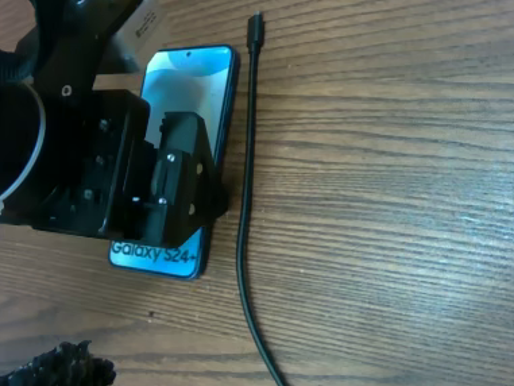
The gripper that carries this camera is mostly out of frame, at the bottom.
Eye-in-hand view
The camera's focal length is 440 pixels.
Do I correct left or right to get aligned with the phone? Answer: left
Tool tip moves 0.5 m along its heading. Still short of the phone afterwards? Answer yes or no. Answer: no
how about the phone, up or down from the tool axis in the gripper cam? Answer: up
